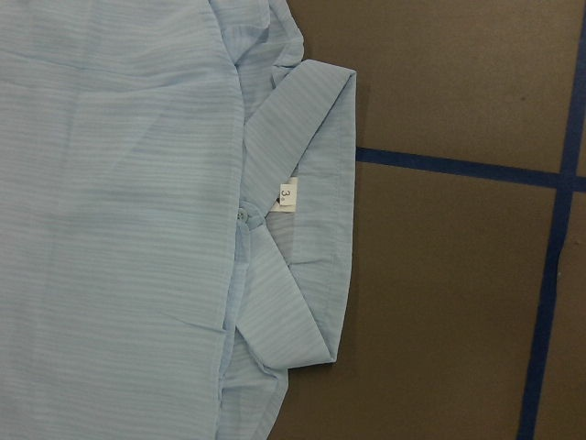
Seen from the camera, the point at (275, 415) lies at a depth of 29.3 cm.
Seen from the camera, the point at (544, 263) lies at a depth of 26.9 cm.
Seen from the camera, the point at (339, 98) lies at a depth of 29.9 cm.
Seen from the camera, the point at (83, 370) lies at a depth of 31.6 cm.
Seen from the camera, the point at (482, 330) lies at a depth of 27.2 cm.
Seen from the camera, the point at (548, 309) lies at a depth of 26.6 cm.
